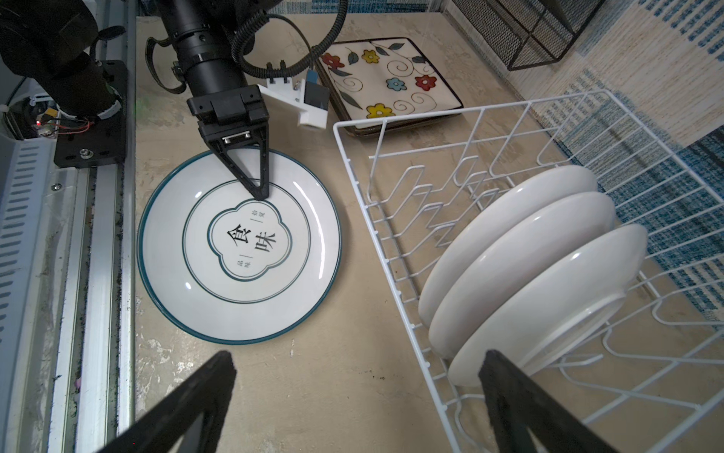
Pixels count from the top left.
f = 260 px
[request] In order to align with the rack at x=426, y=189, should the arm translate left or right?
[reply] right
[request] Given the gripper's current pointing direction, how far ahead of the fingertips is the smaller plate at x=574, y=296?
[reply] 0.069 meters
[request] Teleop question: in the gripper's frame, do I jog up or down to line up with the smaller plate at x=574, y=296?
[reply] down
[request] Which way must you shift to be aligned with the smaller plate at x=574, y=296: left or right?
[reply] right
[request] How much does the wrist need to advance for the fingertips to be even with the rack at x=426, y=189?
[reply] 0.318 meters
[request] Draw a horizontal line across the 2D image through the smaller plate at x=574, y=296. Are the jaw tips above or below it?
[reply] below
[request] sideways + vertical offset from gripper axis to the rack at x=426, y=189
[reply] 0.112 meters to the right, 0.048 meters down
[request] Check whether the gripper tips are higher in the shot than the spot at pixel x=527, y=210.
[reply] no
